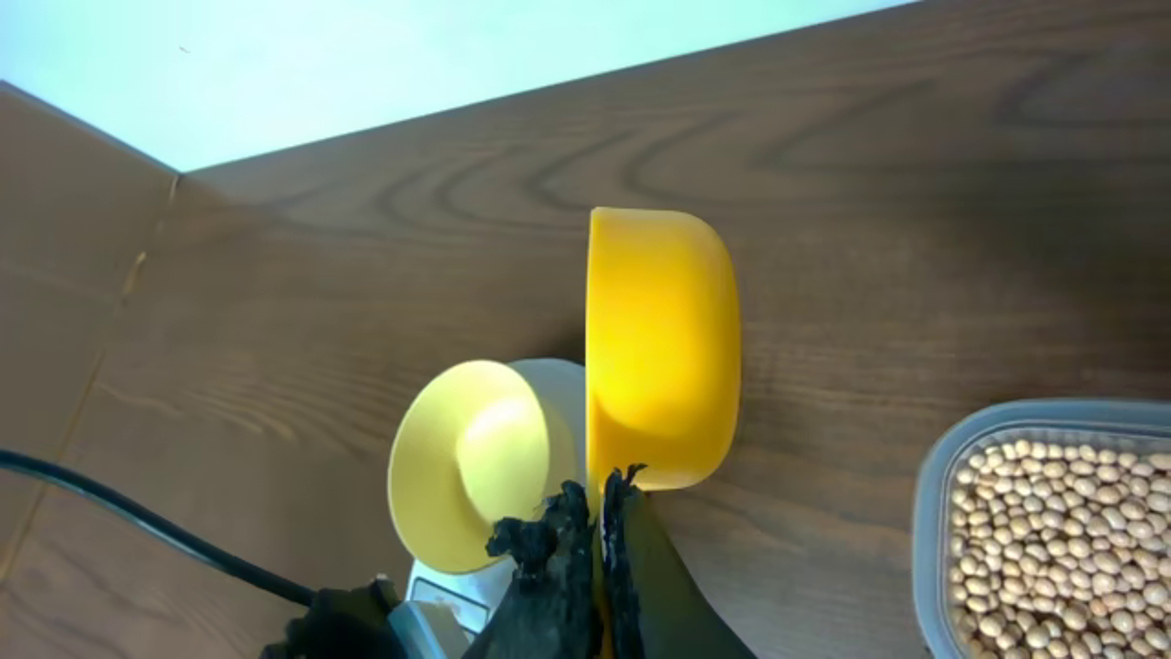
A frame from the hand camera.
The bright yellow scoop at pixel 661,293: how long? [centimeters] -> Estimated 5.5cm.
